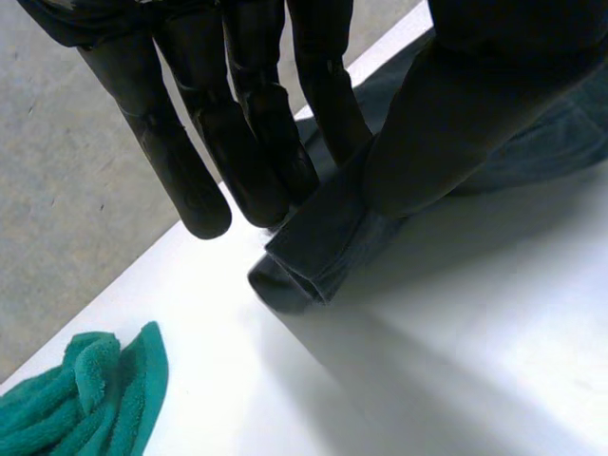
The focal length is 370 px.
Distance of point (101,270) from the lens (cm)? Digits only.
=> 61.5
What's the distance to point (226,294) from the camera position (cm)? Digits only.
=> 38.9
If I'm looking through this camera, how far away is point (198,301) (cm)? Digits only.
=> 41.1
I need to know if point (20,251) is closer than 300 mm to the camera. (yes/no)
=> No
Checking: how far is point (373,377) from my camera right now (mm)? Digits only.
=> 226
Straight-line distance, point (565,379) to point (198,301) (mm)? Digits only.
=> 338
